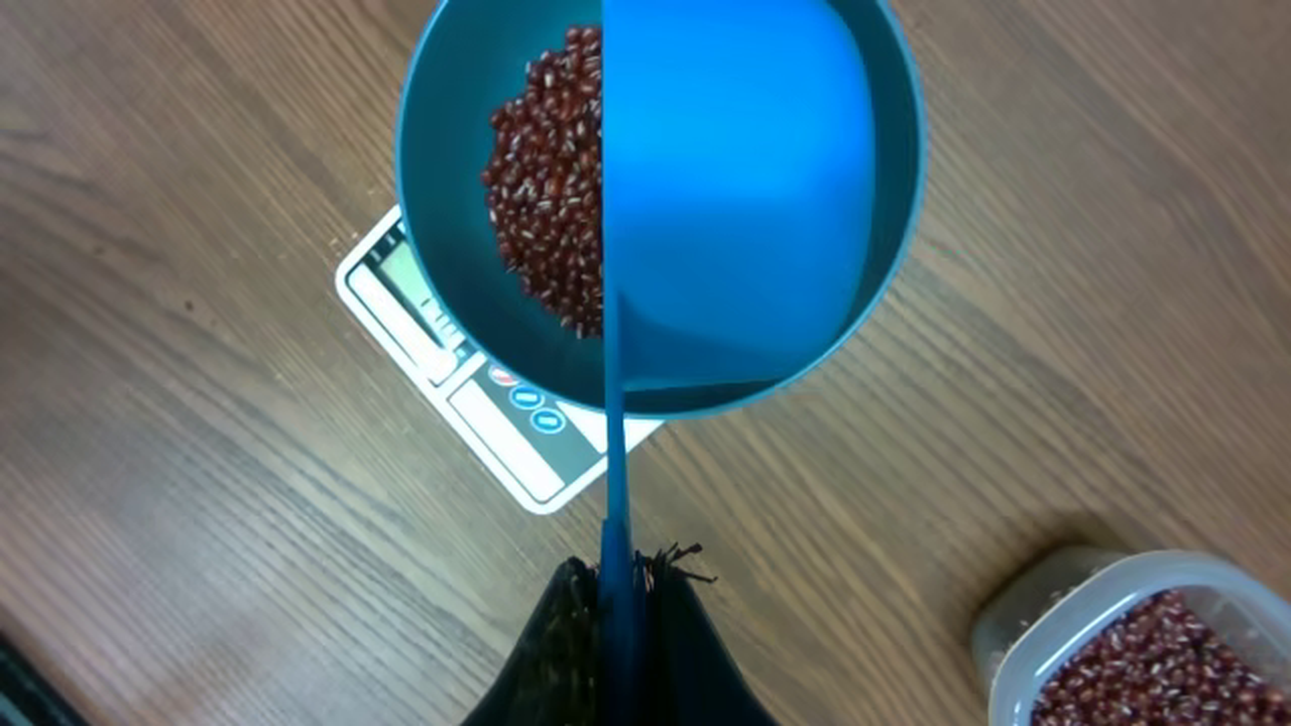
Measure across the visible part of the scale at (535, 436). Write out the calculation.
True size ~ 15.3 cm
Edge pixels: (354, 249), (585, 485)
Apparent size = sqrt((585 - 354)**2 + (485 - 249)**2) = 330 px
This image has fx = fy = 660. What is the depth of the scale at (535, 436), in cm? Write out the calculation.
Distance from the camera = focal length * true size / apparent size = 660 * 15.3 / 330 = 30.6 cm
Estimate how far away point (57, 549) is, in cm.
33.6
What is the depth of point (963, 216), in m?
0.299
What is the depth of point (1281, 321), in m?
0.294
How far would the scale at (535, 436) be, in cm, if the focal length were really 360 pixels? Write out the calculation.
Distance from the camera = focal length * true size / apparent size = 360 * 15.3 / 330 = 16.7 cm
